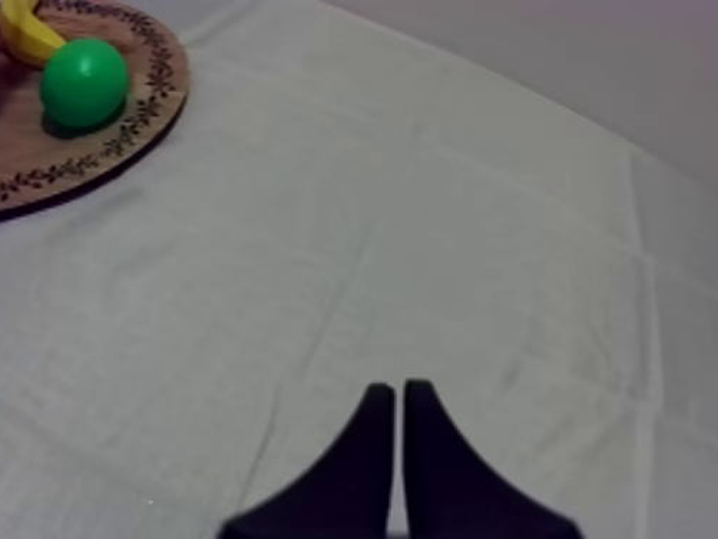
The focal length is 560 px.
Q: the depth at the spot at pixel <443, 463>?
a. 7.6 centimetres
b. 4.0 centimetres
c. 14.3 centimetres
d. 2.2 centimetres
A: a.
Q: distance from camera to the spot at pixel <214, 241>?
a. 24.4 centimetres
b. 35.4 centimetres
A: b.
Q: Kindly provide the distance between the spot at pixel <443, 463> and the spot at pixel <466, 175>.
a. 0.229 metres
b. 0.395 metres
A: b.
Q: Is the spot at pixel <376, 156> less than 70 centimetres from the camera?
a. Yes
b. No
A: a.
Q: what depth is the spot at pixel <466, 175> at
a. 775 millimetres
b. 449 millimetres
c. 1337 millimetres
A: b.
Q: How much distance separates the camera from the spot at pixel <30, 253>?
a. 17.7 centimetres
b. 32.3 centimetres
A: b.
